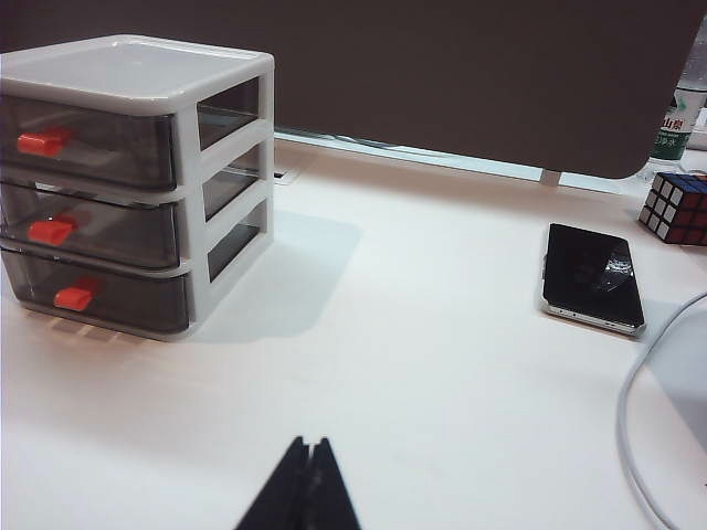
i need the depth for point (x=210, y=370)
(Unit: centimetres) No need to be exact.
31
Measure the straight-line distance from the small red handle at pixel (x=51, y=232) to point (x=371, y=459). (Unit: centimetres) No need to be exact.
22
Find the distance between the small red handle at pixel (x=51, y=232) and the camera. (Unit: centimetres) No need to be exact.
28
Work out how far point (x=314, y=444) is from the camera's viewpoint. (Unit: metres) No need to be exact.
0.27
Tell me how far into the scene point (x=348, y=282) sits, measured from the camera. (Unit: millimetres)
409
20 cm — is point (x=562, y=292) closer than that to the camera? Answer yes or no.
No.
